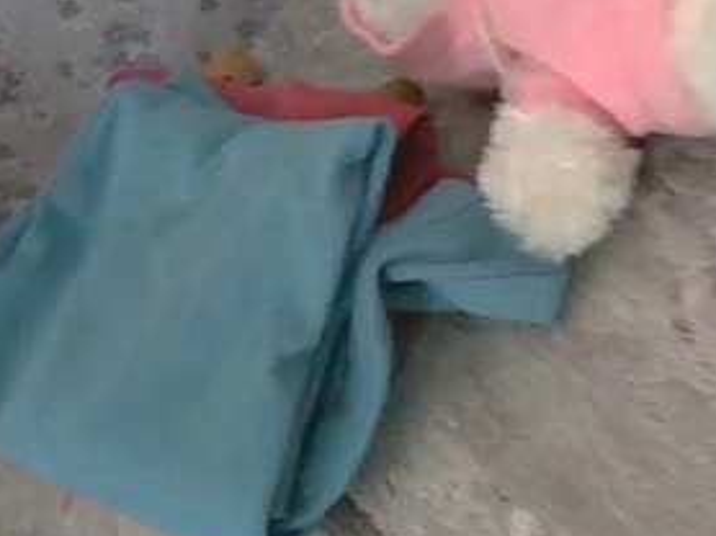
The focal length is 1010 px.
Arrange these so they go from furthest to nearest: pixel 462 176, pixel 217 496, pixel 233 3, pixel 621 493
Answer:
pixel 233 3, pixel 462 176, pixel 217 496, pixel 621 493

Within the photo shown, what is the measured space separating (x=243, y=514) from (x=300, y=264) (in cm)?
8.4

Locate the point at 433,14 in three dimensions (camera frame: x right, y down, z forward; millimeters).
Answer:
(29, -94, 372)

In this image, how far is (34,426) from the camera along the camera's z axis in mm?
388

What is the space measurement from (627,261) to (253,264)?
130mm

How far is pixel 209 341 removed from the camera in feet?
1.185

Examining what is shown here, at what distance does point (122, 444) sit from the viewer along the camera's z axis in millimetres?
362

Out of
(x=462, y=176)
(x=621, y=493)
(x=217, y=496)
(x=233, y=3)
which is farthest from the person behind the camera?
(x=233, y=3)

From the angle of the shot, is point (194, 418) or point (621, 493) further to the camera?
point (194, 418)

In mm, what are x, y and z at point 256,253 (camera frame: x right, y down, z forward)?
(-34, -5, 359)

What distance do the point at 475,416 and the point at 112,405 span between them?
128 millimetres

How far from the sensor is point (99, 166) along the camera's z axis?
46.7 cm

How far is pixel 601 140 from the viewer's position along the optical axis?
32.1 centimetres

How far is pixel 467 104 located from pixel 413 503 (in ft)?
0.573

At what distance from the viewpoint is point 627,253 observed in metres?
0.344

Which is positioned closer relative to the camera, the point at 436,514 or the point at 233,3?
the point at 436,514

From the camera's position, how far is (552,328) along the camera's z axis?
35.0 cm

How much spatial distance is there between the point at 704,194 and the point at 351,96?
15.2 cm

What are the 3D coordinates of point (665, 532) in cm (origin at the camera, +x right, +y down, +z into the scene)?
(9.0, 7.7, 28.3)

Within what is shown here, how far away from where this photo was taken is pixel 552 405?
13.14 inches

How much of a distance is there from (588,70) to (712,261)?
7.5 cm

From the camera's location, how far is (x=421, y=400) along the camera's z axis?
37.6cm
